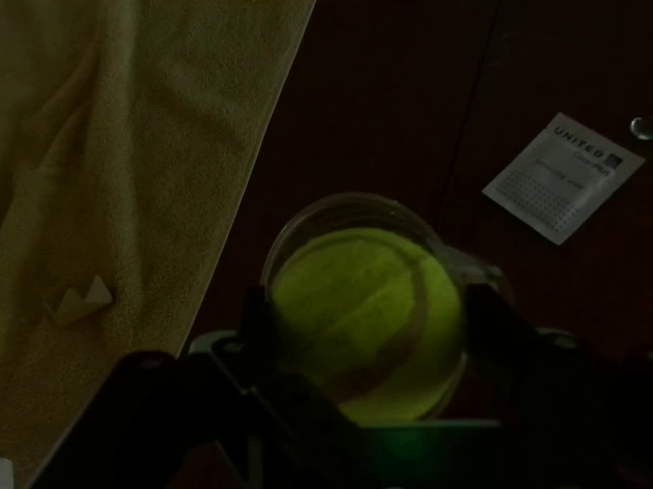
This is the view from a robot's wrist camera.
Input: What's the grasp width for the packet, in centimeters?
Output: Around 8.0 cm
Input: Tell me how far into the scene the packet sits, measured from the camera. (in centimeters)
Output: Around 34.5 cm
